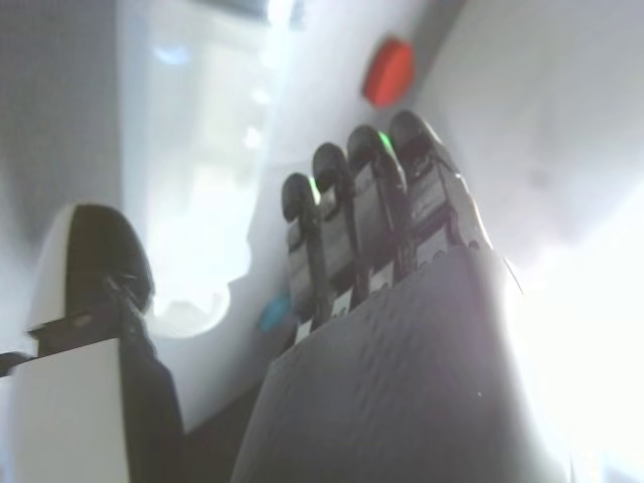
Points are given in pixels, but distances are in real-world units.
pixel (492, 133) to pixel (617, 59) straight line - 12 cm
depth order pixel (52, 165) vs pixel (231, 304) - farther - pixel (231, 304)
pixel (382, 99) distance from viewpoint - 33 cm
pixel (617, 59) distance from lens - 29 cm
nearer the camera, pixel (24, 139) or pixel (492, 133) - pixel (24, 139)
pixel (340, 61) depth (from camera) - 26 cm
